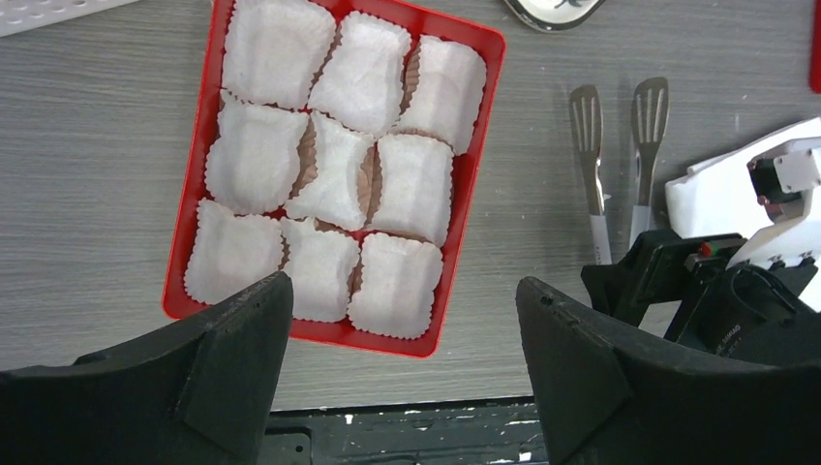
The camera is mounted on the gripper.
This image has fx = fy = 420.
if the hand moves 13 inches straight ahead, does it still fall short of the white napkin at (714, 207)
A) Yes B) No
B
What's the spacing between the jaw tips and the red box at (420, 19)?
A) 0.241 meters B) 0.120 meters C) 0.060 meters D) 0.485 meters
A
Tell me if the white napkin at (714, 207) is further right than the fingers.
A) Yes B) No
A
